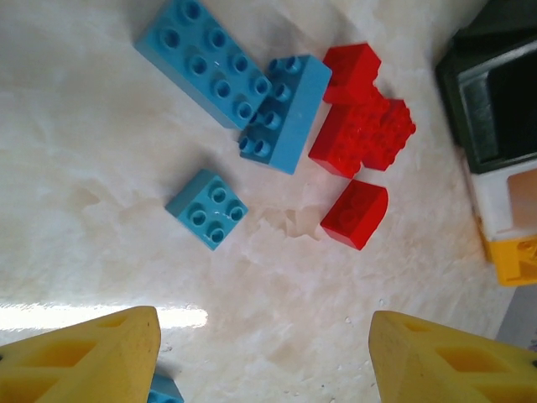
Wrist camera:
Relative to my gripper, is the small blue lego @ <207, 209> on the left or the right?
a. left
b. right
a
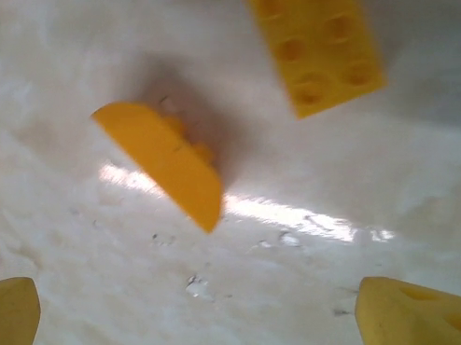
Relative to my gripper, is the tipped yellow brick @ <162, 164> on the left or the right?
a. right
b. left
b
